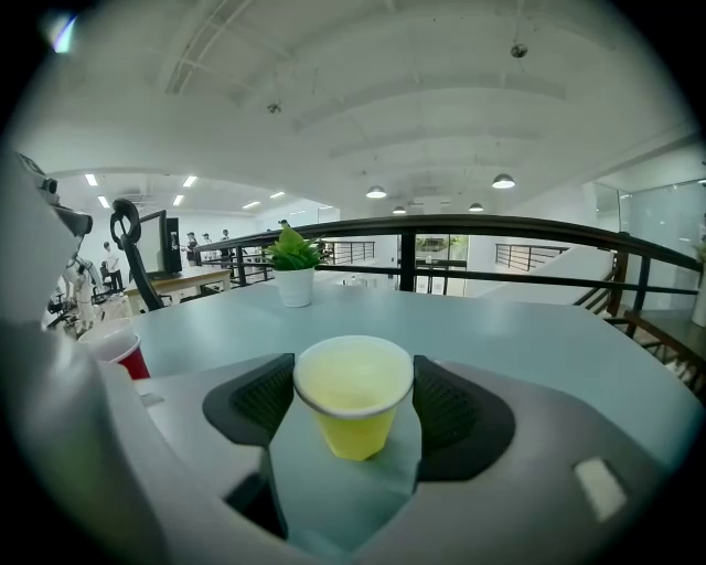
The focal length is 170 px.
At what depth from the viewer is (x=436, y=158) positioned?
12.879 feet

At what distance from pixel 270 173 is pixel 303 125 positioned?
131.3cm

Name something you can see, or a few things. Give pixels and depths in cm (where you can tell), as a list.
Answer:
- red cup [117, 353]
- black railing [496, 231]: 52.1 cm

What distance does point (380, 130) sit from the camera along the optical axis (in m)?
3.150

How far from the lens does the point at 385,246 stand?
7.984 meters

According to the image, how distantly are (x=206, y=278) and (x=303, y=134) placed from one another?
390.4 centimetres

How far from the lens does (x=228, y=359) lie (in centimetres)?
21.1

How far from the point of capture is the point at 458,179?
182.05 inches

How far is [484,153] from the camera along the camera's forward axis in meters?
3.189

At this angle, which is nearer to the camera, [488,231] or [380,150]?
[488,231]

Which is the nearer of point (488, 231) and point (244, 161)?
point (488, 231)

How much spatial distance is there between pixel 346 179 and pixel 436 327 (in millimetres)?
5942

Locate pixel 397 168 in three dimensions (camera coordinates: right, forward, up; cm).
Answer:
(138.0, 459.4, 333.8)

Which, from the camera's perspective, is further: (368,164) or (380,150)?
(368,164)

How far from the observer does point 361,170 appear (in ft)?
16.037

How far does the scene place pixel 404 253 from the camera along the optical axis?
2.317 feet

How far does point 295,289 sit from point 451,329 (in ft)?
1.198

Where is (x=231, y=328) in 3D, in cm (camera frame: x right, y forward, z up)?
(-26.5, 30.6, -11.5)
